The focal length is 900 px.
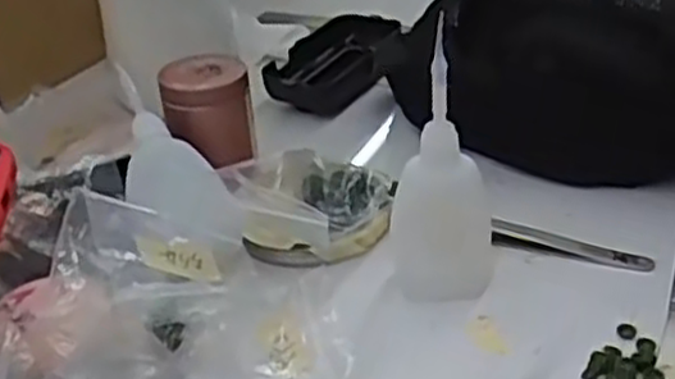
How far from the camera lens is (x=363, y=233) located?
428 mm

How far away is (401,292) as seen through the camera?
0.400 m

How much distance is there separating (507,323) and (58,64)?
346 mm

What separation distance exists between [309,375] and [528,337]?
0.304 feet

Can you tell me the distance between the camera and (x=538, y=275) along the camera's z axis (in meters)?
0.413

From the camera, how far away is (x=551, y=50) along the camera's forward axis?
457 millimetres

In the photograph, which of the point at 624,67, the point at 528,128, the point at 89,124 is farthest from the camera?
the point at 89,124

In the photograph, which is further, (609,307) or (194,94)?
(194,94)

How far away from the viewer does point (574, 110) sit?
1.578ft

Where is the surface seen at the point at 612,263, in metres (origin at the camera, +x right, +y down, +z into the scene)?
(0.130, 0.035, 0.414)

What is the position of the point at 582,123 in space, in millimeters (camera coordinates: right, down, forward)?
(135, -36, 488)

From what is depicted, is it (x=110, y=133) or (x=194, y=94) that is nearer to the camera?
(x=194, y=94)

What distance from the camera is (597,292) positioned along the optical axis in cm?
39.9

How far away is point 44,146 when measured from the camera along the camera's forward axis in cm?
54.9

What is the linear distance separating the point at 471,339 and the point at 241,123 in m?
0.173

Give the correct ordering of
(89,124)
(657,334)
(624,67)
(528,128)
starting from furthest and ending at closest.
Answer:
(89,124) → (528,128) → (624,67) → (657,334)

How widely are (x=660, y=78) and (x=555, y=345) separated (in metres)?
0.158

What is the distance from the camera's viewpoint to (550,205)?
45.8cm

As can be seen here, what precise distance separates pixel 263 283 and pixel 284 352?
0.159 feet

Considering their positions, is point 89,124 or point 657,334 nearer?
point 657,334

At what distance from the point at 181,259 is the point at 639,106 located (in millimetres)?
249

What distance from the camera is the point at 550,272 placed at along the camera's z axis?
415mm

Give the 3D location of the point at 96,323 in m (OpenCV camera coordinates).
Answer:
(-0.094, 0.052, 0.368)
